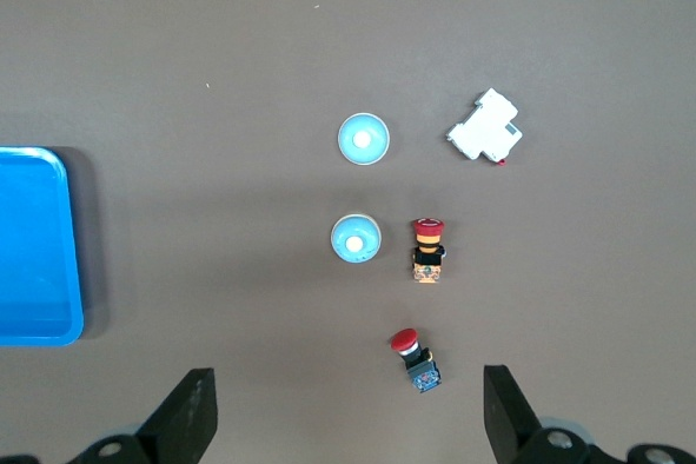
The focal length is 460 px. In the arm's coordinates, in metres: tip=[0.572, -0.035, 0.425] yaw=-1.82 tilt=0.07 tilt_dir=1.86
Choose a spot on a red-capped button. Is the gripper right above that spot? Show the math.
Red-capped button: pixel (404, 339)
Spot straight below the gripper: (386, 205)
Offset right in the image ≈ 0.023 m
Offset up in the image ≈ -0.173 m
Image right, in the arm's axes = (cos(yaw), sin(yaw)) = (cos(-1.82), sin(-1.82)) = (-0.247, -0.969)
Image up, in the arm's axes = (-sin(yaw), cos(yaw)) = (0.969, -0.247)
Move = offset right × image right + offset up × image up = 0.023 × (-0.247, -0.969) + (-0.173) × (0.969, -0.247) = (-0.173, 0.020) m
Goal = tip + move = (0.572, -0.035) + (-0.173, 0.020) = (0.399, -0.015) m
Length of the move = √((-0.173)² + 0.020²) = 0.174 m
Lined up (within 0.02 m)? 0.174 ≥ 0.02, so no
